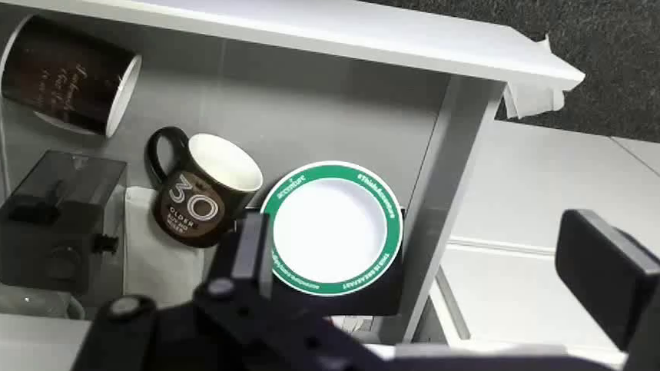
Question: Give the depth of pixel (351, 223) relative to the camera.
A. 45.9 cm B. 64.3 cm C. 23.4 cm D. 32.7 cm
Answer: B. 64.3 cm

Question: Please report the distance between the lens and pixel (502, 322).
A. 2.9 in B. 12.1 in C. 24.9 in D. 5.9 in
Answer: C. 24.9 in

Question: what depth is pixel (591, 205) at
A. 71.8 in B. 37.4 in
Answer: B. 37.4 in

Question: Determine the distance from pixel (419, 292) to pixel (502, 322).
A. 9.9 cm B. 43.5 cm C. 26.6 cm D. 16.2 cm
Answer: A. 9.9 cm

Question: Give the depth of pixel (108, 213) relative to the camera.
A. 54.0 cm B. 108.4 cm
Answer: A. 54.0 cm

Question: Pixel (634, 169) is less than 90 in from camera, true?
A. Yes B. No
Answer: A. Yes

